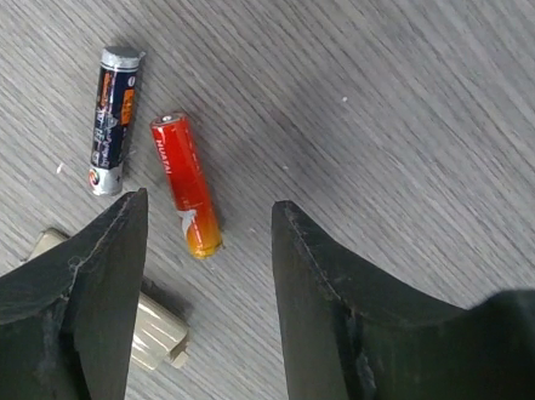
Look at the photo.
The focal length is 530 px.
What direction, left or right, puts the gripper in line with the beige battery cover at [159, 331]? left
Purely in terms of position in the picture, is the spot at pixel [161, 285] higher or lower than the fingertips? lower
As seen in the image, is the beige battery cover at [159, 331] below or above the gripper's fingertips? below
